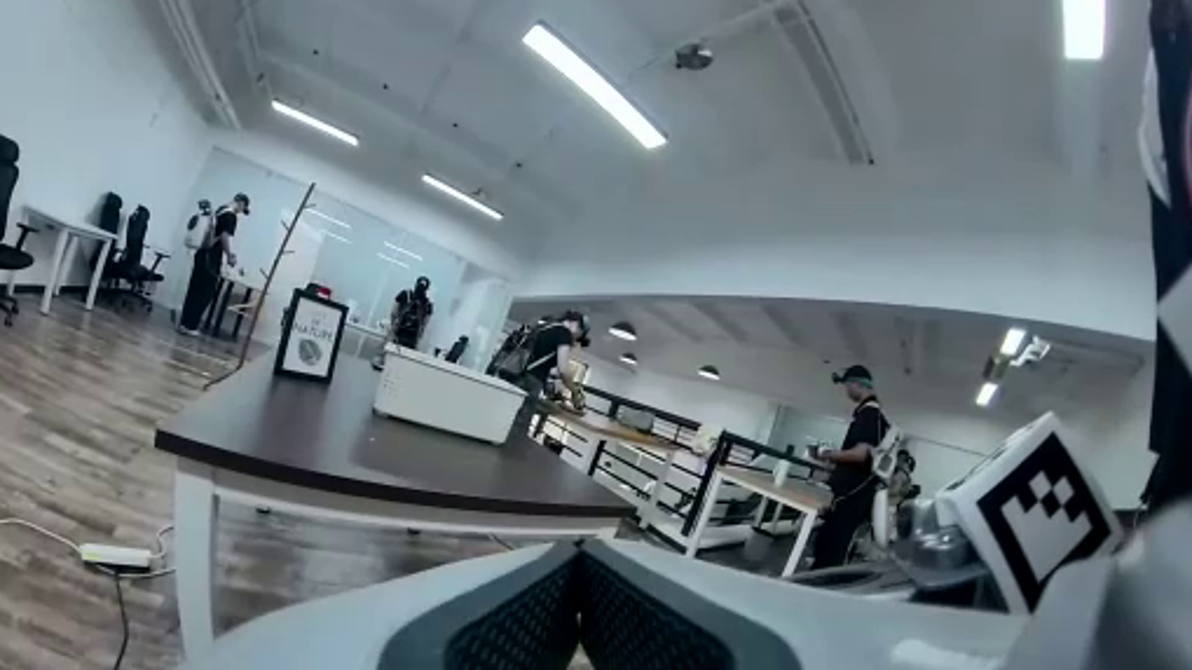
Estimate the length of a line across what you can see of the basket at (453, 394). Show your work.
Actual size: about 32.6 cm
Opposite edges: (380, 377), (514, 419)
Apparent size = sqrt((514 - 380)^2 + (419 - 377)^2) = 140 px
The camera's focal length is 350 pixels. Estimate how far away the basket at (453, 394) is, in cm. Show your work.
Distance = focal length * actual size / apparent size = 350 * 32.6 / 140 = 81.5 cm
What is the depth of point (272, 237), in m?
3.73
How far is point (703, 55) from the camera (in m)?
1.51
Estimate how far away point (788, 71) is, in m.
1.96
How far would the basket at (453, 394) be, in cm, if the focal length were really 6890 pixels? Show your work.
Distance = focal length * actual size / apparent size = 6890 * 32.6 / 140 = 1604.4 cm
